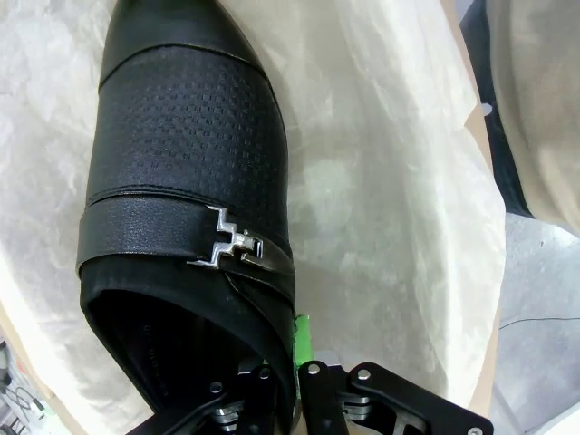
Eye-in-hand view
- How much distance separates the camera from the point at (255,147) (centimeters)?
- 12 centimeters
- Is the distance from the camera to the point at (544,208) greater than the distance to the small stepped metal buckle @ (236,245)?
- Yes
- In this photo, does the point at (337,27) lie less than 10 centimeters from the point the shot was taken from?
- No
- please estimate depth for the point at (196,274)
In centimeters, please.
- 9 centimeters
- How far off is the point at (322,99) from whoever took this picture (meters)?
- 0.22 meters
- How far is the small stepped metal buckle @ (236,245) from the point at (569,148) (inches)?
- 12 inches
